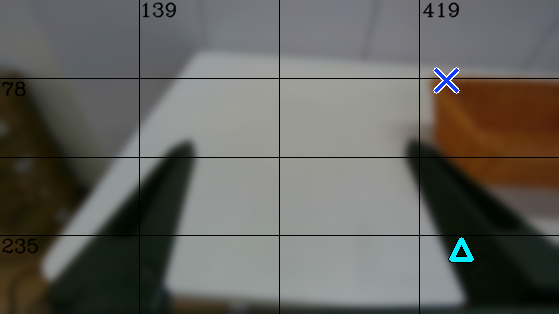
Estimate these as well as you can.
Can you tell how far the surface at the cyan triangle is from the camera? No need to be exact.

0.08 m

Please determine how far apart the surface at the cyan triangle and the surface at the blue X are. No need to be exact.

0.43 m

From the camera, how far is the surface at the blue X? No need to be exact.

0.43 m

